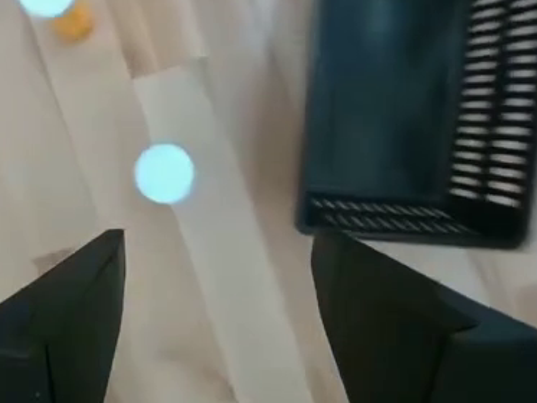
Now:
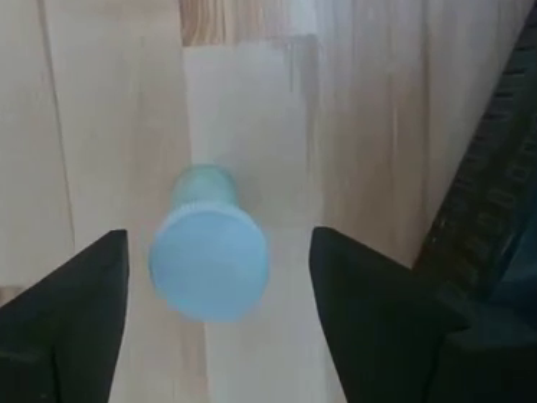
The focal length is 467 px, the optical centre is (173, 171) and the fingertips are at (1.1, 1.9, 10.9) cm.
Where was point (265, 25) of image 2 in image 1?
[175, 56]
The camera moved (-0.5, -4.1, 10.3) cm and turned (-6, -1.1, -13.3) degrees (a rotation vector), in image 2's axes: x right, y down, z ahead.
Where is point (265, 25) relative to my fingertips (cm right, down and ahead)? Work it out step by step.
In image 1: (175, 56)
Lens distortion: small
Without the rotation = (175, 56) rotated by (6, 1.1, 13.3) degrees = (217, 8)
Disparity in x = 217 - 265 = -48 px
Pixels from centre = 217 - 173 = 44 px
Depth = (focal length * move right - pixels from centre * move ahead) / disparity = (467 * (-0.5) - 44 * 10.3) / (-48) = (-233.5 - 453.2) / (-48) = -686.7 / (-48) = 14.3 cm
Right of the camera = (x - centre x) * depth / focal length = (265 - 173) * 14.3 / 467 = 2.8 cm
Down from the camera = (y - centre y) * depth / focal length = (25 - 171) * 14.3 / 467 = -4.5 cm
Offset = (right, down, depth) - fingertips = (2.8, -4.5, 14.3) - (1.1, 1.9, 10.9) = (1.7, -6.4, 3.4) cm
Would closing now pinch that exact spot? no
